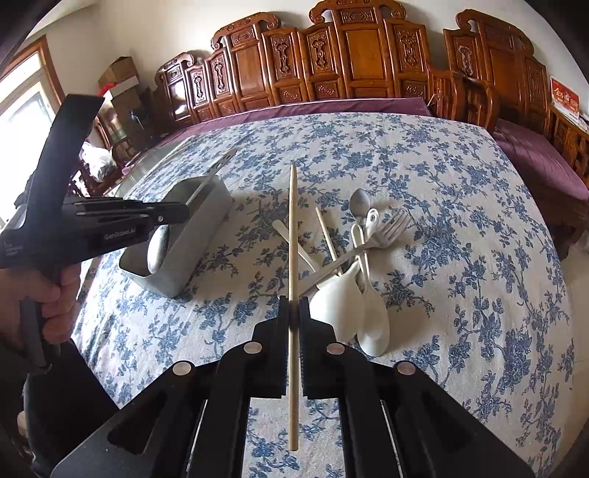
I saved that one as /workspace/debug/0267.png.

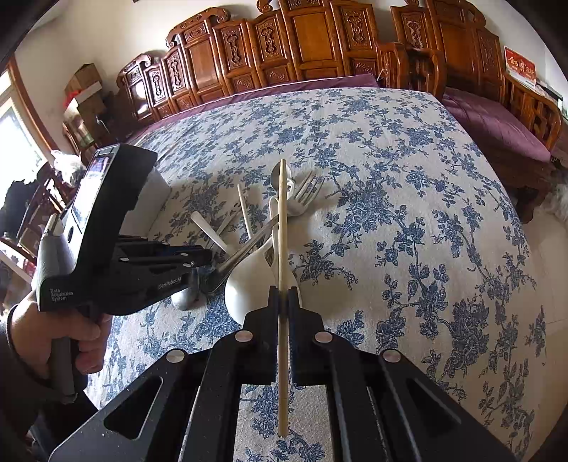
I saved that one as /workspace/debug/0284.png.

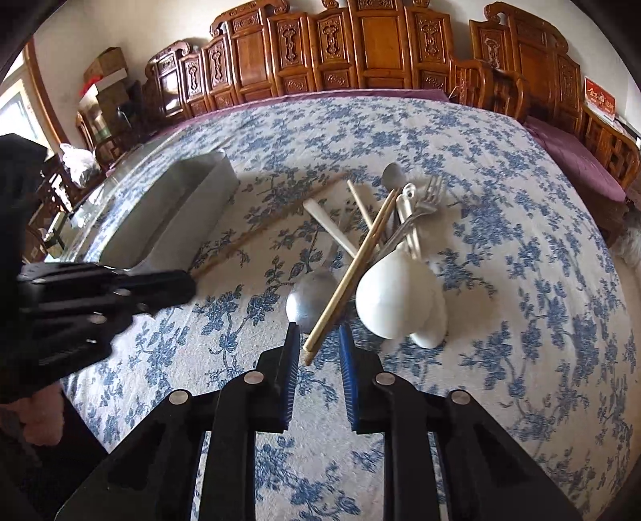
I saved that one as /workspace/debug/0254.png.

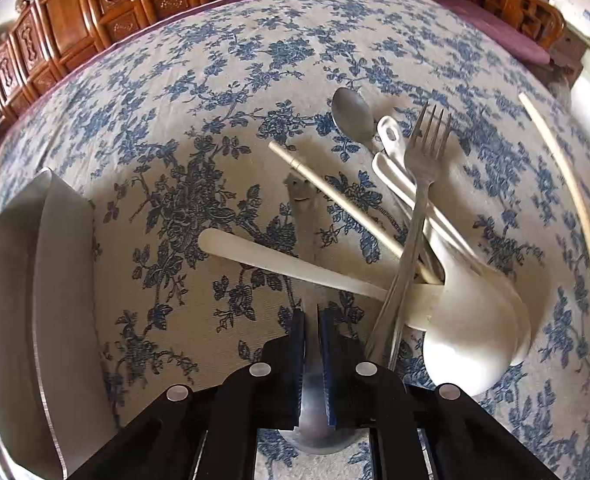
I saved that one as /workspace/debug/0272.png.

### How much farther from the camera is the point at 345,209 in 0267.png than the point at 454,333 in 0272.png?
208 millimeters

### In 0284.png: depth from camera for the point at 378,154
roughly 277 millimeters

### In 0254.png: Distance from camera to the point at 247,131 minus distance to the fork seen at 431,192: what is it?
roughly 218 millimeters

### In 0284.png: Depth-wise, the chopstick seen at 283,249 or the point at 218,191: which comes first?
the chopstick seen at 283,249

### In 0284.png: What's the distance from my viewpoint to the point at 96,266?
roughly 92 millimeters

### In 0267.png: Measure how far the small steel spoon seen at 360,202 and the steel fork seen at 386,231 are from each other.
roughly 56 millimeters

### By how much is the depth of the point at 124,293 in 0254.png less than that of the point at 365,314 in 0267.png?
85 millimeters

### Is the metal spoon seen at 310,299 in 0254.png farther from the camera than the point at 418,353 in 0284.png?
yes

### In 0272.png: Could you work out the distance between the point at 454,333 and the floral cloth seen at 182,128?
roughly 228 millimeters

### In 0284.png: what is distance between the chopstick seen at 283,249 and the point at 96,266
roughly 119 millimeters

